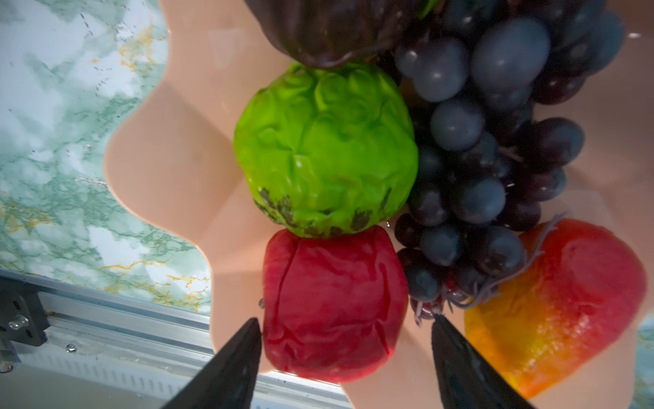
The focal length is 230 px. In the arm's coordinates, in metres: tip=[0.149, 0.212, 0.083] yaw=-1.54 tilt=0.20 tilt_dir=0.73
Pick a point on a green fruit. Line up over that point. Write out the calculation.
Green fruit: at (325, 148)
Going straight down, the gripper lands at: (342, 328)
Gap right in the picture ≈ -0.004 m
Gap up in the picture ≈ 0.069 m
Picture right, in the arm's axes = (cos(yaw), sin(yaw)) = (cos(-1.54), sin(-1.54)) = (0.031, -1.000)
Picture up, in the arm's axes = (-sin(yaw), cos(yaw)) = (1.000, 0.031)
Move = gap right · picture right + gap up · picture up = -0.004 · (0.031, -1.000) + 0.069 · (1.000, 0.031) = (0.069, 0.006) m
New position = tip + move = (0.149, 0.212) + (0.069, 0.006) = (0.218, 0.218) m
Distance to move = √(0.069² + 0.006²) = 0.069 m
Lined up to begin with (within 0.02 m)? 0.069 ≥ 0.02, so no
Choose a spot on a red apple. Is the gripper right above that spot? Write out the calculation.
Red apple: at (332, 304)
Going straight down, the gripper lands at: (342, 328)
Gap right in the picture ≈ -0.002 m
Gap up in the picture ≈ 0.019 m
Picture right, in the arm's axes = (cos(yaw), sin(yaw)) = (cos(-1.54), sin(-1.54)) = (0.031, -1.000)
Picture up, in the arm's axes = (-sin(yaw), cos(yaw)) = (1.000, 0.031)
Move = gap right · picture right + gap up · picture up = -0.002 · (0.031, -1.000) + 0.019 · (1.000, 0.031) = (0.019, 0.003) m
New position = tip + move = (0.149, 0.212) + (0.019, 0.003) = (0.168, 0.215) m
Distance to move = √(0.019² + 0.003²) = 0.019 m
Lined up (within 0.02 m)? 0.019 < 0.02, so yes
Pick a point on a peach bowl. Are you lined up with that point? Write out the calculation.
Peach bowl: at (169, 159)
Going straight down, the gripper lands at: (342, 328)
Gap right in the picture ≈ -0.079 m
Gap up in the picture ≈ 0.061 m
Picture right, in the arm's axes = (cos(yaw), sin(yaw)) = (cos(-1.54), sin(-1.54)) = (0.031, -1.000)
Picture up, in the arm's axes = (-sin(yaw), cos(yaw)) = (1.000, 0.031)
Move = gap right · picture right + gap up · picture up = -0.079 · (0.031, -1.000) + 0.061 · (1.000, 0.031) = (0.059, 0.081) m
New position = tip + move = (0.149, 0.212) + (0.059, 0.081) = (0.208, 0.293) m
Distance to move = √(0.059² + 0.081²) = 0.100 m
Lined up (within 0.02 m)? 0.100 ≥ 0.02, so no
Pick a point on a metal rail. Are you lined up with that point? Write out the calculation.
Metal rail: at (123, 319)
Going straight down, the gripper lands at: (342, 328)
Gap right in the picture ≈ -0.225 m
Gap up in the picture ≈ -0.097 m (as if seen from straight overhead; perspective puts the point's pixel above the landing spot)
Picture right, in the arm's axes = (cos(yaw), sin(yaw)) = (cos(-1.54), sin(-1.54)) = (0.031, -1.000)
Picture up, in the arm's axes = (-sin(yaw), cos(yaw)) = (1.000, 0.031)
Move = gap right · picture right + gap up · picture up = -0.225 · (0.031, -1.000) + (-0.097) · (1.000, 0.031) = (-0.104, 0.222) m
New position = tip + move = (0.149, 0.212) + (-0.104, 0.222) = (0.045, 0.434) m
Distance to move = √((-0.104)² + 0.222²) = 0.245 m
Lined up (within 0.02 m)? 0.245 ≥ 0.02, so no
